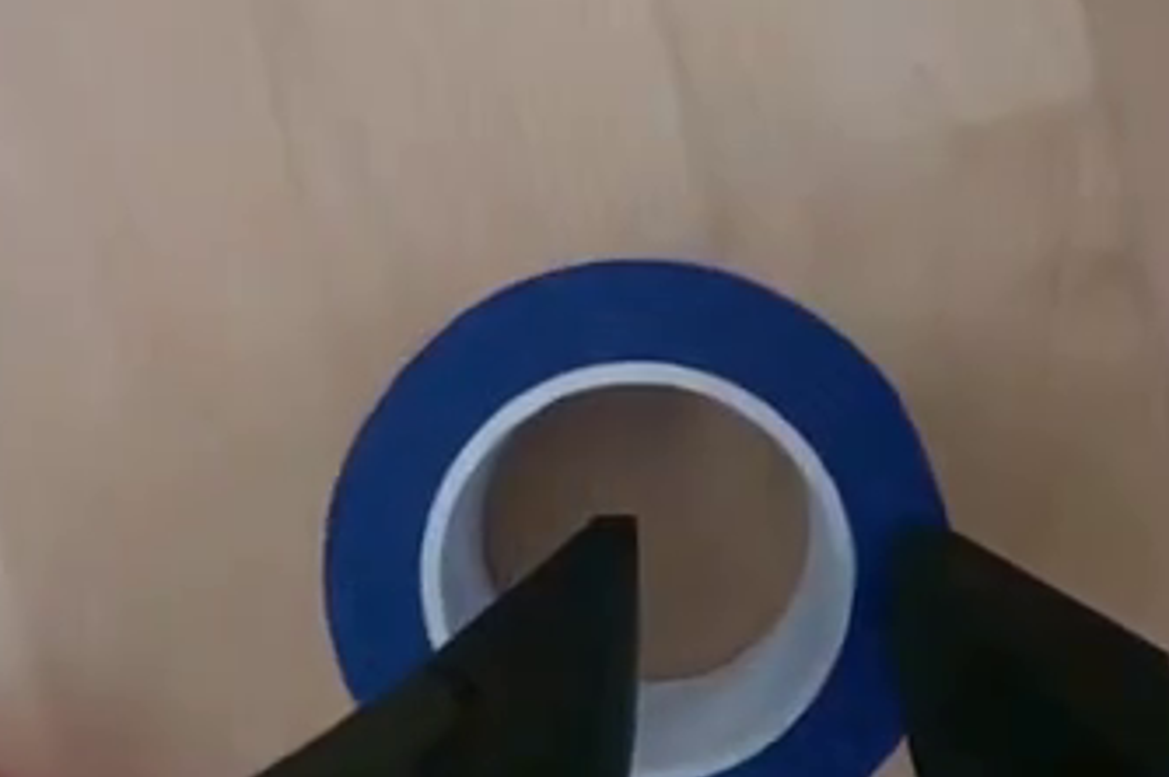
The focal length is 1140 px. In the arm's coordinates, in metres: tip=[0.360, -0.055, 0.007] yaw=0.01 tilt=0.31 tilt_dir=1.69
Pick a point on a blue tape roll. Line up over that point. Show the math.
Blue tape roll: pixel (764, 740)
Where the gripper would land: (772, 523)
Error right in the image ≈ -0.001 m
Error up in the image ≈ -0.016 m
Image right, in the arm's axes = (cos(yaw), sin(yaw)) = (cos(0.01), sin(0.01)) = (1.000, 0.010)
Image up, in the arm's axes = (-sin(yaw), cos(yaw)) = (-0.010, 1.000)
Move = error right × image right + error up × image up = -0.001 × (1.000, 0.010) + (-0.016) × (-0.010, 1.000) = (-0.001, -0.016) m
Goal = tip + move = (0.360, -0.055) + (-0.001, -0.016) = (0.359, -0.071) m
Distance to move = √((-0.001)² + (-0.016)²) = 0.016 m
Already lined up (within 0.02 m)? 0.016 < 0.02, so yes
